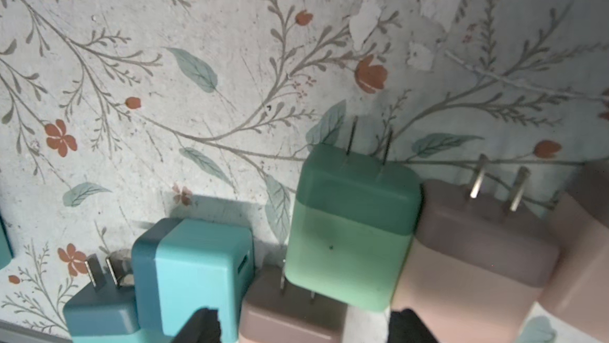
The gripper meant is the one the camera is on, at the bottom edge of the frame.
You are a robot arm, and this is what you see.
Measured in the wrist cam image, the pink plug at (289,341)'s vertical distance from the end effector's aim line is 1.6 inches down.
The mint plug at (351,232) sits 4.8 inches from the camera.
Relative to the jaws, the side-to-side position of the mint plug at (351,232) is 0.5 inches to the right.
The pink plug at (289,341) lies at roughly 5.3 inches from the camera.
